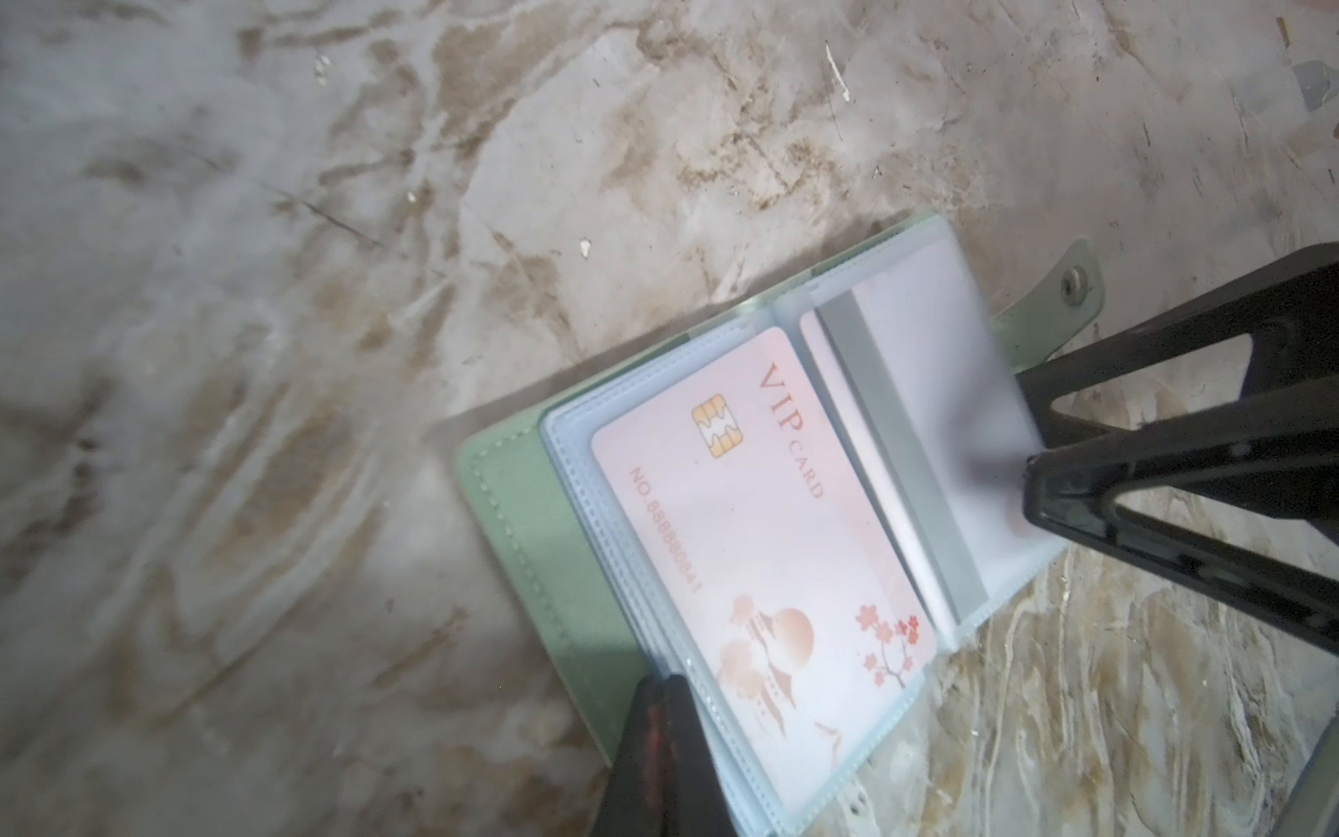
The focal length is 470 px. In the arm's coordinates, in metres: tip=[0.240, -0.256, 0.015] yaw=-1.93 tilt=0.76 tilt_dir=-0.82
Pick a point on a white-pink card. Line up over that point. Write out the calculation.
White-pink card: pixel (727, 466)
Going straight down, the gripper lands at: (642, 702)
Gap right in the picture ≈ 0.013 m
Gap up in the picture ≈ 0.045 m
Picture right, in the arm's axes = (cos(yaw), sin(yaw)) = (cos(-1.93), sin(-1.93)) = (-0.352, -0.936)
Picture up, in the arm's axes = (-sin(yaw), cos(yaw)) = (0.936, -0.352)
Move = gap right × picture right + gap up × picture up = 0.013 × (-0.352, -0.936) + 0.045 × (0.936, -0.352) = (0.038, -0.028) m
Goal = tip + move = (0.240, -0.256) + (0.038, -0.028) = (0.278, -0.284) m
Length of the move = √(0.038² + (-0.028)²) = 0.047 m
Lined up before moving (within 0.02 m)? 0.047 ≥ 0.02, so no
